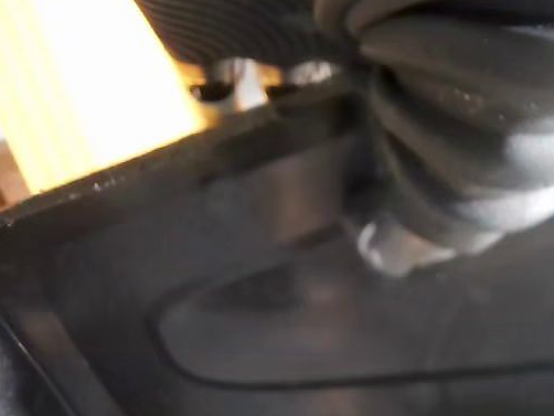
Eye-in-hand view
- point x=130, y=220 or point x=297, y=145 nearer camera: Point x=297, y=145
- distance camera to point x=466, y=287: 11.7 cm
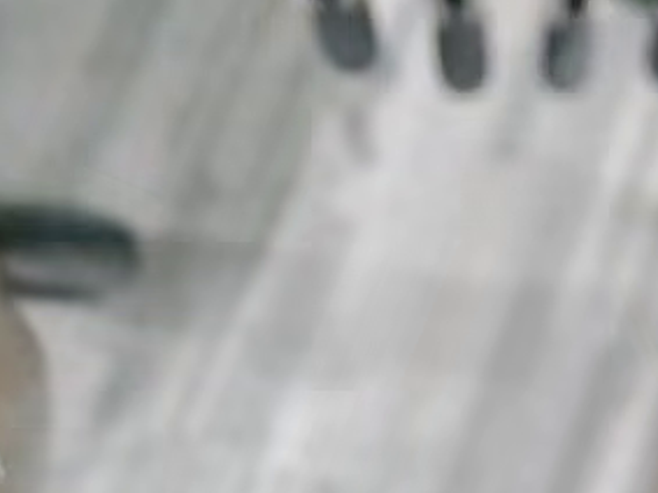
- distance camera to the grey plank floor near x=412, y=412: 58.0 cm
